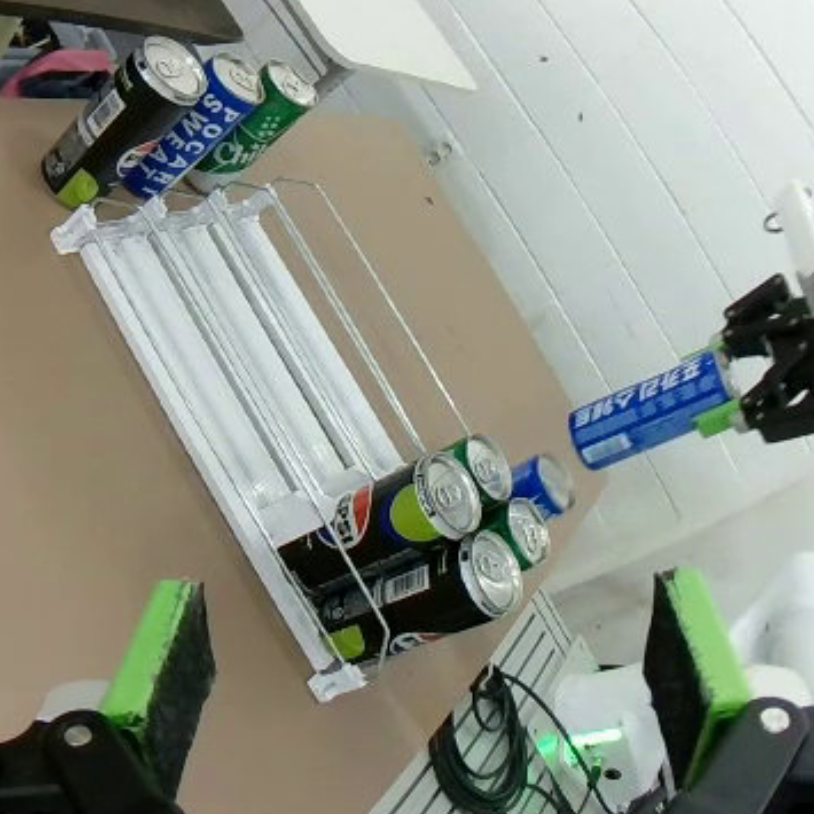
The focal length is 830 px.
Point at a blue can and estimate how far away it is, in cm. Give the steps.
Pixel: (232, 85)
Opposite edges: (130, 192), (249, 65)
Apparent span = √((249 − 130)² + (192 − 65)²) = 174 px
Physical span ≈ 13.3 cm
Depth = focal length × physical span / apparent span = 830 × 13.3 / 174 = 63.4 cm
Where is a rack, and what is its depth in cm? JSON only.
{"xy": [278, 427], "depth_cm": 63.1}
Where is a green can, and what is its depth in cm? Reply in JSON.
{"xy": [290, 95], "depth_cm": 64.7}
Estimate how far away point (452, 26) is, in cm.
202.5
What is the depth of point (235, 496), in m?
0.562
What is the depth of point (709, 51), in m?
1.674
